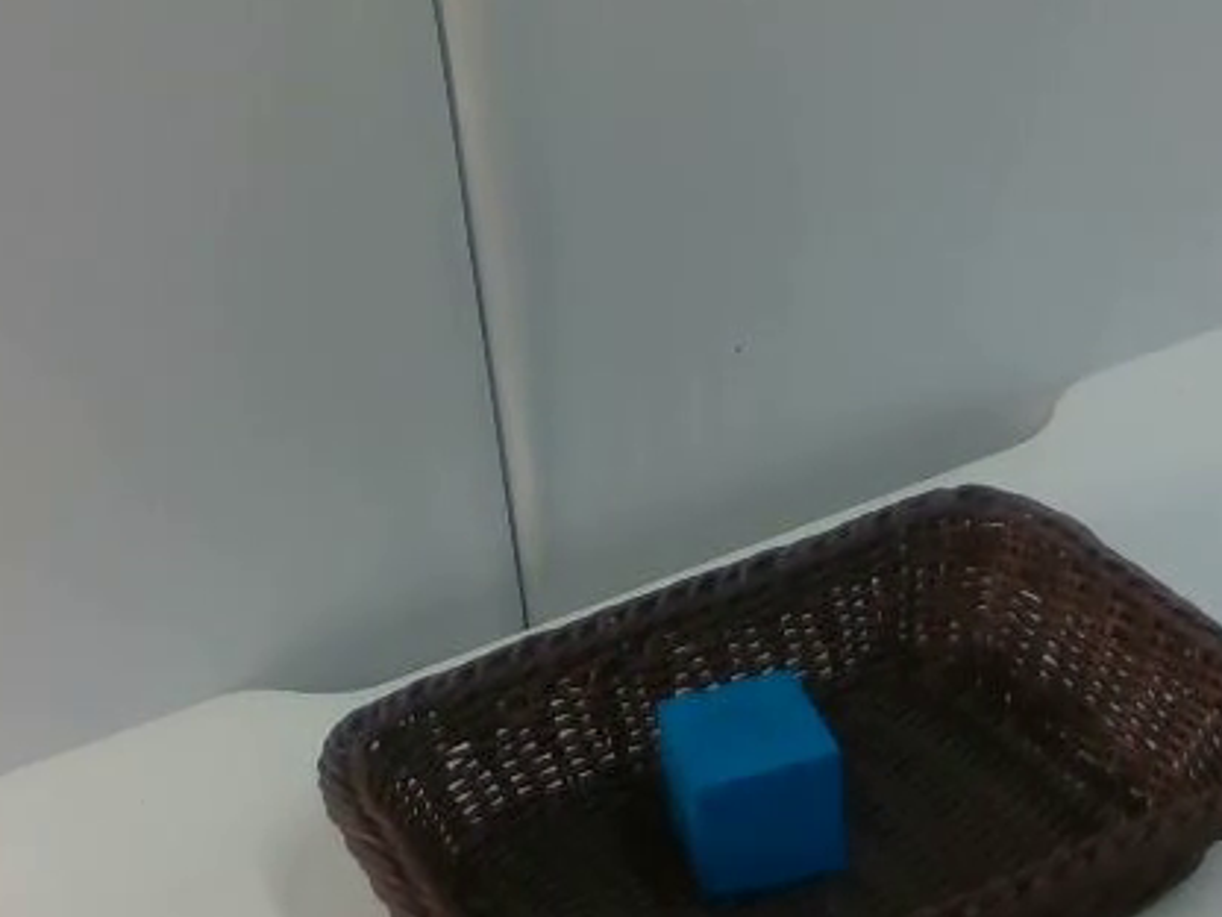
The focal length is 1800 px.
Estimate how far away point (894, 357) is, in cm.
80.1
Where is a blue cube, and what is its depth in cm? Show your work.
Pixel: (753, 786)
Edges: (731, 679), (779, 888)
Span in pixels = √((779 − 731)² + (888 − 679)²) = 214 px
Physical span ≈ 7.1 cm
Distance from the camera = focal length × physical span ÷ span in pixels = 1800 × 7.1 ÷ 214 = 59.7 cm
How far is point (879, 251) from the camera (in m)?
0.76
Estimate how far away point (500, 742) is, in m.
0.62
